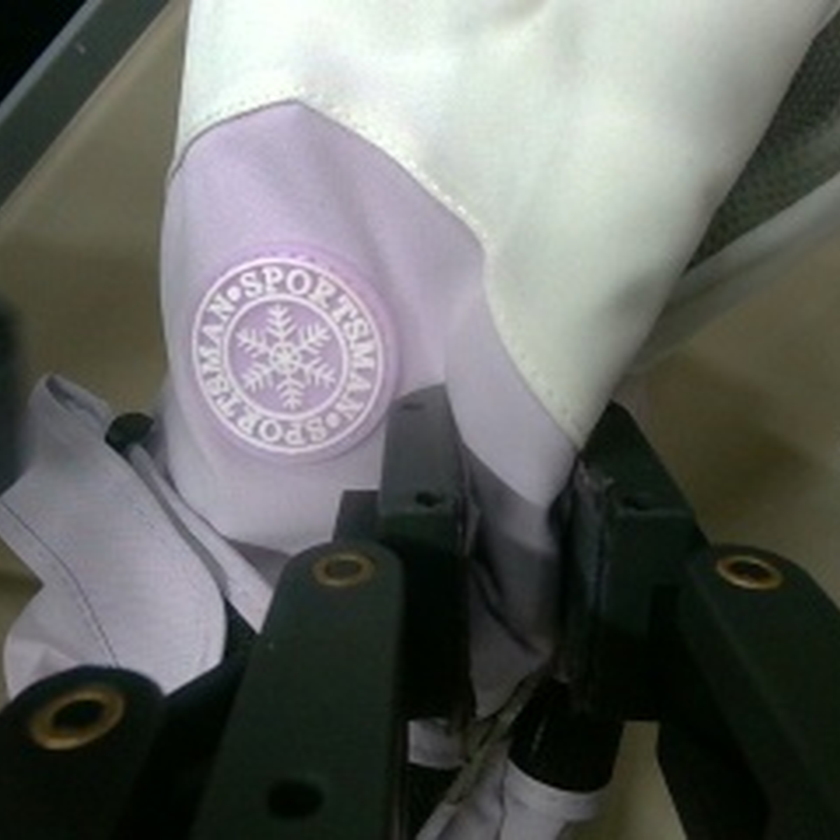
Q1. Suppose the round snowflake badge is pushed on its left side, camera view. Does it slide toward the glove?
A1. yes

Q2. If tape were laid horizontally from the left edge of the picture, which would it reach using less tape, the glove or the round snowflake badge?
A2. the round snowflake badge

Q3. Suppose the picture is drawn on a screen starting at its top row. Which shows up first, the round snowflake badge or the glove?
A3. the round snowflake badge

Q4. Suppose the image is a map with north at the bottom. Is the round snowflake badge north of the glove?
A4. no

